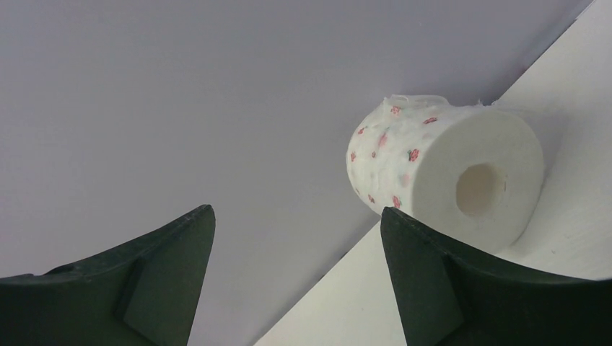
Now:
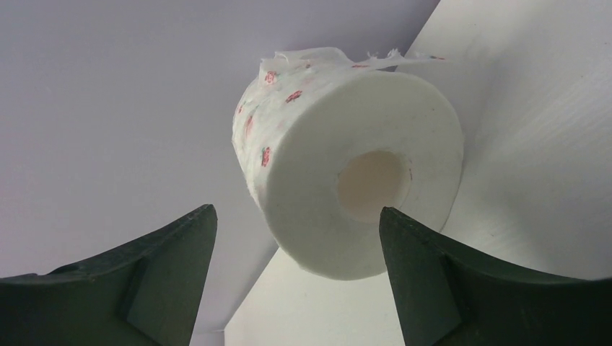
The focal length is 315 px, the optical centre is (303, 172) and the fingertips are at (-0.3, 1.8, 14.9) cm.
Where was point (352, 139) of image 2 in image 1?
[472, 153]
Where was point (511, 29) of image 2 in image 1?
[583, 97]
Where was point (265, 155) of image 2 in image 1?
[412, 154]
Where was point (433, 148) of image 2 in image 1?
[524, 168]
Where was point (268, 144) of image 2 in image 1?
[415, 147]
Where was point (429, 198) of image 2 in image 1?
[515, 206]
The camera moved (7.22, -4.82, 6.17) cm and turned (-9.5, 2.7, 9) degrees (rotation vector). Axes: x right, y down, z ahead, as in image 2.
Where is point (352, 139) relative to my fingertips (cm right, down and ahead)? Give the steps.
Match in image 1: (472, 153)
Lens distortion: small
With the camera's turn undone = (472, 153) rotated by (9.5, -2.7, -9) degrees = (449, 75)
Disparity in x = 449 - 352 = 97 px
Pixels from centre = 449 - 303 = 146 px
Depth = (focal length * move right - pixels from centre * move ahead) / disparity = (315 * 7.22 - 146 * 6.17) / 97 = (2274.3 - 900.82) / 97 = 1373.48 / 97 = 14.2 cm
Right of the camera = (x - centre x) * depth / focal length = (352 - 303) * 14.2 / 315 = 2.2 cm
Down from the camera = (y - centre y) * depth / focal length = (139 - 172) * 14.2 / 315 = -1.5 cm
Offset = (right, down, depth) - fingertips = (2.2, -1.5, 14.2) - (-0.3, 1.8, 14.9) = (2.5, -3.3, -0.7) cm
Between the fingers? no
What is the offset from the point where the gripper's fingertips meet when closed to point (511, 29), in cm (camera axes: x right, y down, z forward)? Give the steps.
Match in image 1: (583, 97)
Lens distortion: too large to triangulate
Depth by eye: about 14.4 cm
Right of the camera: about 9.7 cm
Down from the camera: about -6.6 cm
Offset = (right, down, depth) - fingertips = (9.7, -6.6, 14.4) - (-0.3, 1.8, 14.9) = (10.0, -8.4, -0.5) cm
Between the fingers? no
